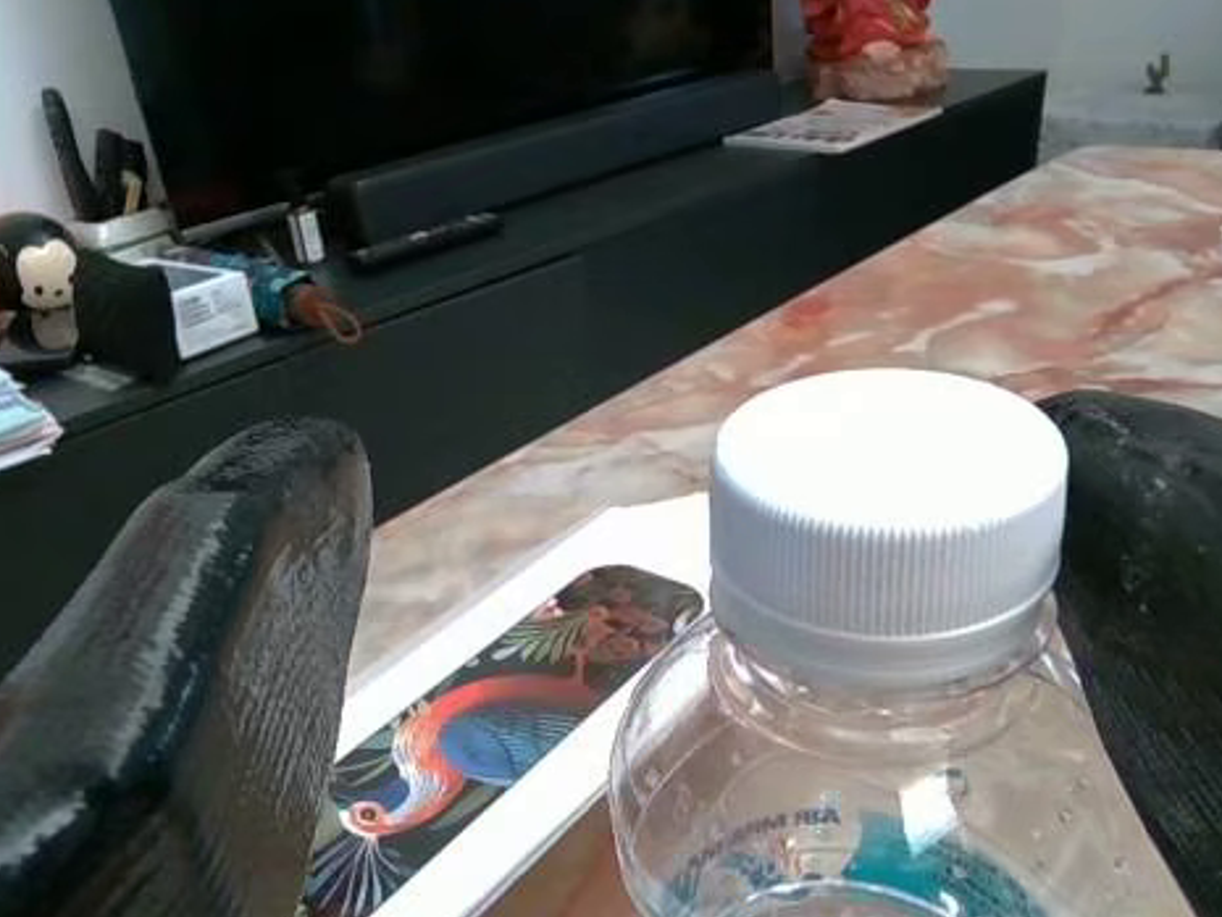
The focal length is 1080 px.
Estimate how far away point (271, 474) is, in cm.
7.9
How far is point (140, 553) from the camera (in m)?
0.069
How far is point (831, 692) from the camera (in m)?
0.083
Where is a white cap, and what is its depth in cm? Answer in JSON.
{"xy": [889, 500], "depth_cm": 7.6}
